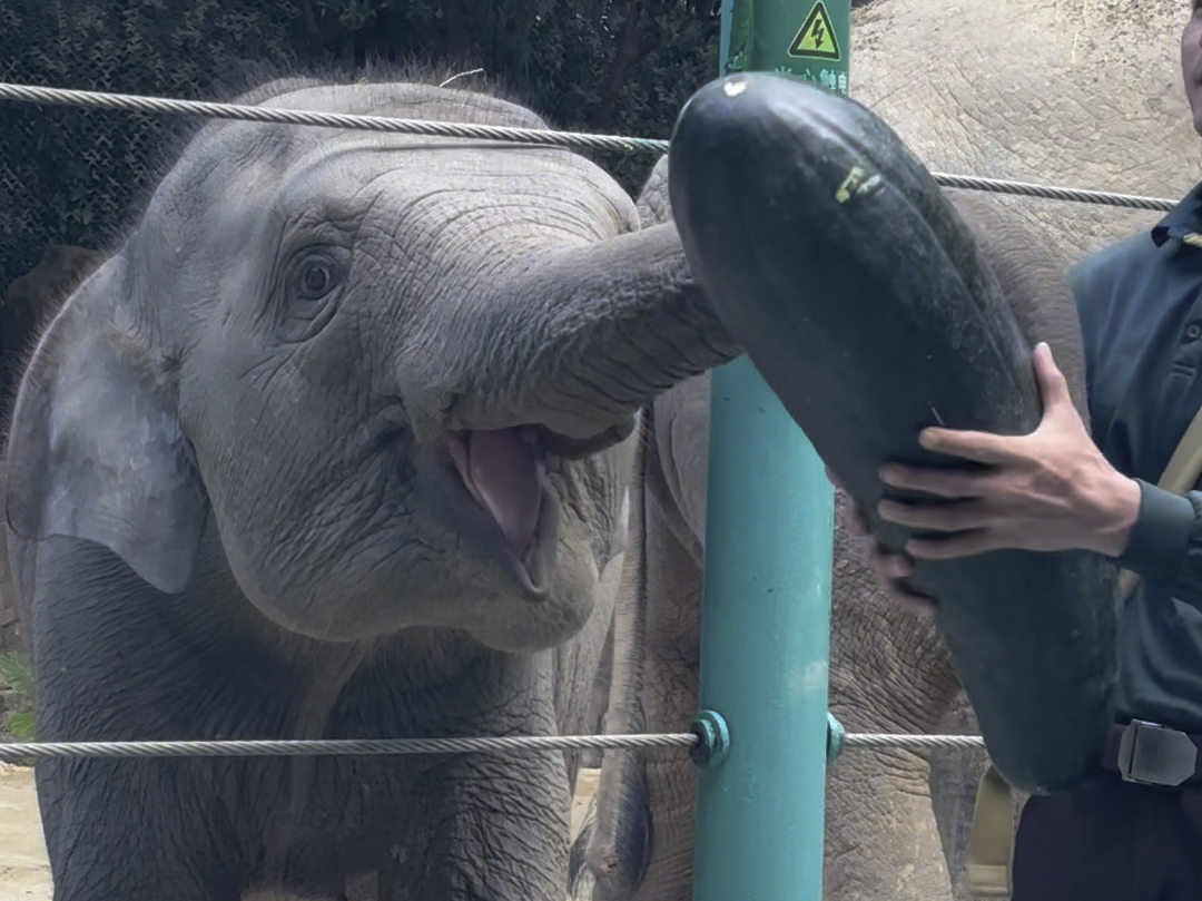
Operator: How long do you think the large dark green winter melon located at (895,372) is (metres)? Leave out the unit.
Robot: 0.54
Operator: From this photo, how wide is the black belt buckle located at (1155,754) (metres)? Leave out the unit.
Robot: 0.05
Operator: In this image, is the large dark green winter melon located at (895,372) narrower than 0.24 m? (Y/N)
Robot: Y
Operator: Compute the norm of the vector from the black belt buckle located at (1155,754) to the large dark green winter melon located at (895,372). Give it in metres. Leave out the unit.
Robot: 0.42
